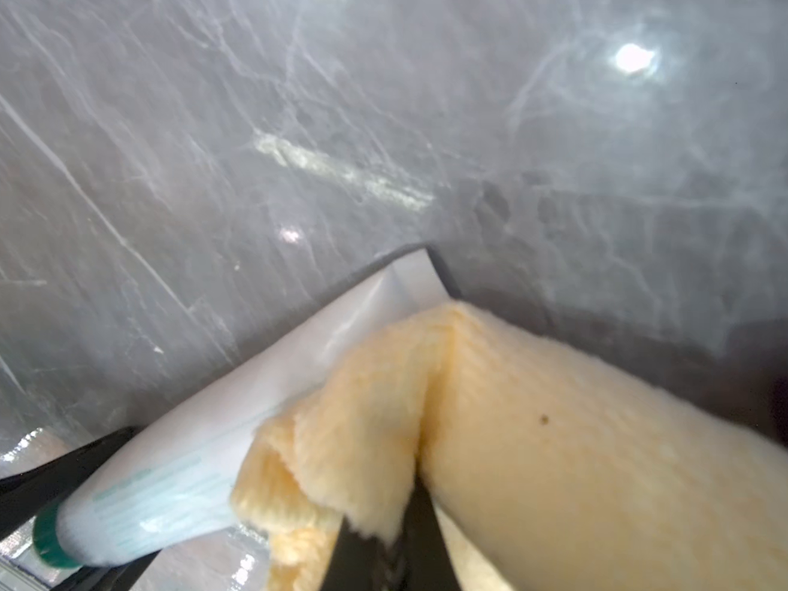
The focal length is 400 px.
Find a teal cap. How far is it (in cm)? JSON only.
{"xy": [49, 551], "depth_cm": 12.6}
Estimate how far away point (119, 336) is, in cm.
13.2
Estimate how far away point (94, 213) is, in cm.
11.7
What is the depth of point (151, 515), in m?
0.112
